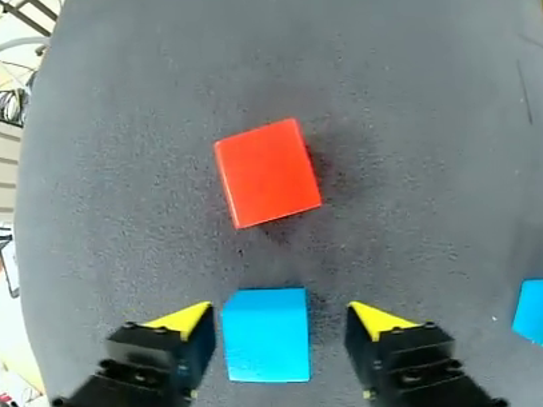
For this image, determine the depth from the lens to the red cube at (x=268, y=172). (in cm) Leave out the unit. 8.6
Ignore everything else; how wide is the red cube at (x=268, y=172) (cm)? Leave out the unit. 2.9
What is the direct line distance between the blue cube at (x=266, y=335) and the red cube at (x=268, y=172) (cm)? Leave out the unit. 5.2
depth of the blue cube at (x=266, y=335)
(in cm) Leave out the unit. 8.4
